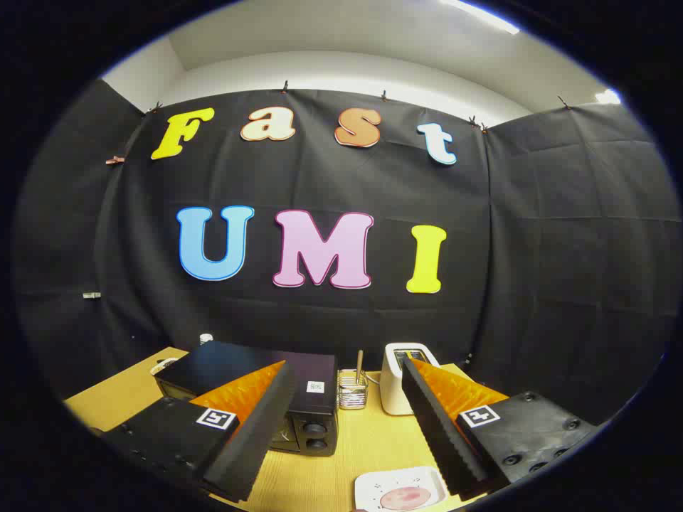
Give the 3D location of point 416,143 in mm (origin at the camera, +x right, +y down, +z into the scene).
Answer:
(355, -632, 967)

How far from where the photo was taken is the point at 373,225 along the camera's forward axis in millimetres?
903

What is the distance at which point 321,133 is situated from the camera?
2.953 feet

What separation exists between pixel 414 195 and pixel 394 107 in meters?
0.614

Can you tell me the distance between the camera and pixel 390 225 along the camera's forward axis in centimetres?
91.2

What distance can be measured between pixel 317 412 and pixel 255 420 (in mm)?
263

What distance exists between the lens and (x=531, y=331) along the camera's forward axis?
698 millimetres

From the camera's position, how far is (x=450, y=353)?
918 mm

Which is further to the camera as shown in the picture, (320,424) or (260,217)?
(260,217)

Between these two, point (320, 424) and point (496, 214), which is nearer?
point (320, 424)

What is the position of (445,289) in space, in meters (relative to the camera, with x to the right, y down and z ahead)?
(0.450, 0.165, 0.929)

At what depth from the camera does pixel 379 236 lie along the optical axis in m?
0.903

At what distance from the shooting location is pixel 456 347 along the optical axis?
0.924 metres

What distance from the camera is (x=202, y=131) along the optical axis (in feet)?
2.698

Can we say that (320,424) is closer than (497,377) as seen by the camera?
Yes

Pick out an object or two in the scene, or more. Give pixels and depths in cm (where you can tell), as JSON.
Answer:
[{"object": "clear ribbed glass holder", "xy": [352, 394]}, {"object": "small white plate", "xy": [373, 487]}, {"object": "black toaster oven", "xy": [311, 405], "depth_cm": 27.8}, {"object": "white pop-up toaster", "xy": [396, 384]}, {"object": "wooden table", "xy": [352, 444]}]

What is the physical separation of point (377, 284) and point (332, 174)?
21.08 inches

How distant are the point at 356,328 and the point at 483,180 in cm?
105.1
